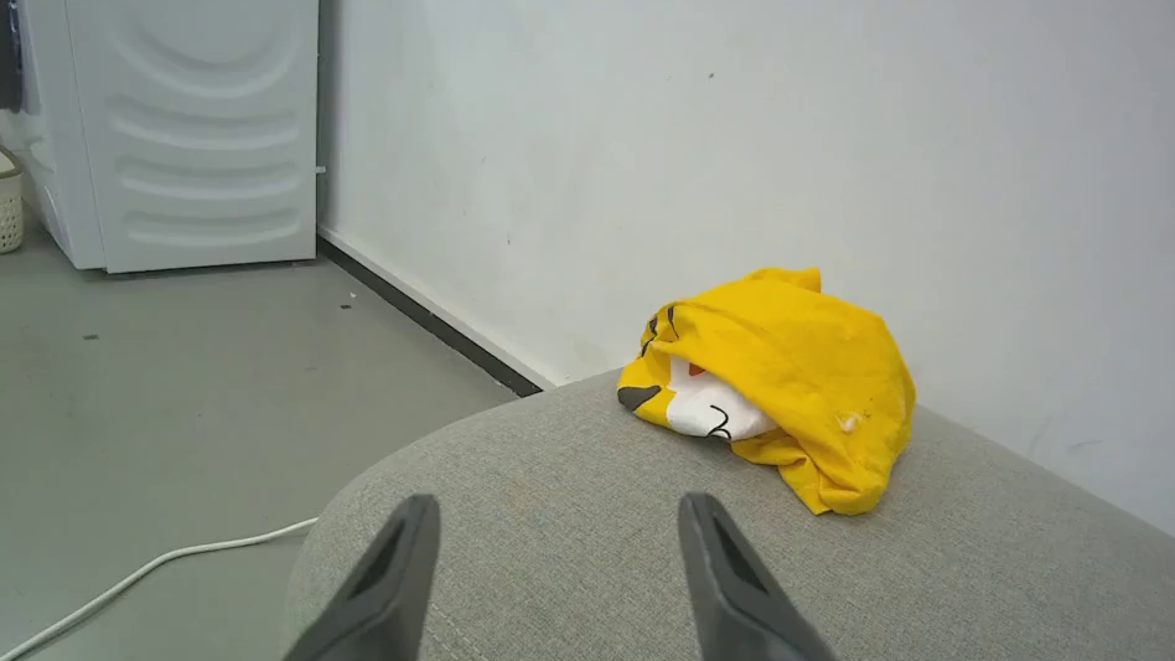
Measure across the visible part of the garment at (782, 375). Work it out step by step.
True size ≈ 11.6 cm
Opposite edges: (739, 455), (827, 295)
Apparent size = sqrt((827 - 739)^2 + (455 - 295)^2) = 183 px
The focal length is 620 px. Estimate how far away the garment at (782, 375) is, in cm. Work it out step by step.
Depth = focal length * true size / apparent size = 620 * 11.6 / 183 = 39.3 cm
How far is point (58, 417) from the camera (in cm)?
88.4
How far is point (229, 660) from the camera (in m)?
0.615
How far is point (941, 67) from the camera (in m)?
0.597
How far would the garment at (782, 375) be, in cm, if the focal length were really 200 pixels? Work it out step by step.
Depth = focal length * true size / apparent size = 200 * 11.6 / 183 = 12.7 cm
